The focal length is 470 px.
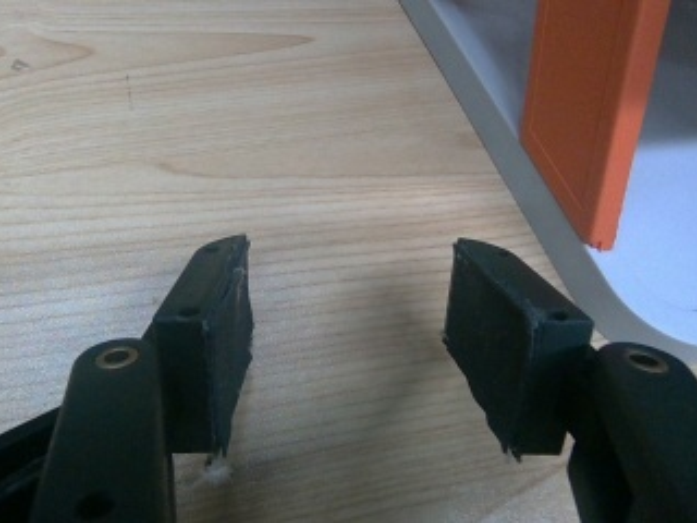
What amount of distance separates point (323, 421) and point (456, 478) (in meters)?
0.030

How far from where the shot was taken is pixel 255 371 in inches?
4.07

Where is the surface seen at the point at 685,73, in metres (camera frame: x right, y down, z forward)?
(0.123, -0.069, 0.184)

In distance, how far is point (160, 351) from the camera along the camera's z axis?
6.8 centimetres

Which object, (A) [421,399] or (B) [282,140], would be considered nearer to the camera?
(A) [421,399]

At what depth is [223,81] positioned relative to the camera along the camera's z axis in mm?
147

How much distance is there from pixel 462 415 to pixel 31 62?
158mm

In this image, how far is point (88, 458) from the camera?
0.048 m

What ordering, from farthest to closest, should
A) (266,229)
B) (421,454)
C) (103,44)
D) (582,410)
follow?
(103,44)
(266,229)
(421,454)
(582,410)

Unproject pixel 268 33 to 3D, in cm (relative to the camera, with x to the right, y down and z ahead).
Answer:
(-2.8, -8.0, 16.3)

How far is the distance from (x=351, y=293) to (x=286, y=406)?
0.032 m

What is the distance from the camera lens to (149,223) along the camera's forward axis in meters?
0.116

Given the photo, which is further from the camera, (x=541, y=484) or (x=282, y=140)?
(x=282, y=140)

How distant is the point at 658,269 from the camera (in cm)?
13.4

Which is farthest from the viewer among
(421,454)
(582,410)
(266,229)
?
(266,229)

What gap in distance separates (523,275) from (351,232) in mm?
54

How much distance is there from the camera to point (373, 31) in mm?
175

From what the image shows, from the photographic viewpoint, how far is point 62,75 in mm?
135

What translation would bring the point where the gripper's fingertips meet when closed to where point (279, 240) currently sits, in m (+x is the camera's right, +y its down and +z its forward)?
(-0.017, -0.013, 0.008)

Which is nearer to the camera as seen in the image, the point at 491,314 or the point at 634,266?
the point at 491,314

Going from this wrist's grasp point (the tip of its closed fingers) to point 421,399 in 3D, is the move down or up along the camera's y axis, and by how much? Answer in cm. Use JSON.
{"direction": "down", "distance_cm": 2.4}

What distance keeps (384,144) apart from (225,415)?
0.098m

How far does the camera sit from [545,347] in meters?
0.072

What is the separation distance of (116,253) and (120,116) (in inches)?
1.85

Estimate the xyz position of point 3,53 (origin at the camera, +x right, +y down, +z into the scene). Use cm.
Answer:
(-10.6, -6.4, 13.6)

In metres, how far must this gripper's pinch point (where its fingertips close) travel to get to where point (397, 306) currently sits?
0.014

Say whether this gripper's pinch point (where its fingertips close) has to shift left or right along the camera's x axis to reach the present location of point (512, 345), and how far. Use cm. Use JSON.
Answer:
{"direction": "right", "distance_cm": 2.6}
